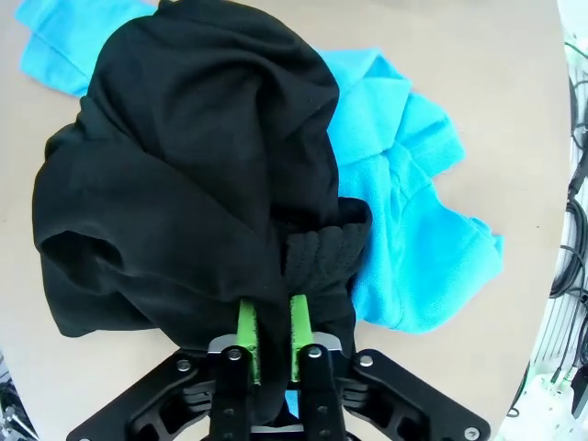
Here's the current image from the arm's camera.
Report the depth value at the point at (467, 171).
25.0 centimeters

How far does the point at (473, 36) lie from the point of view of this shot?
22.8 centimeters

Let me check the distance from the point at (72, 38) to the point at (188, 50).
14.4 centimeters

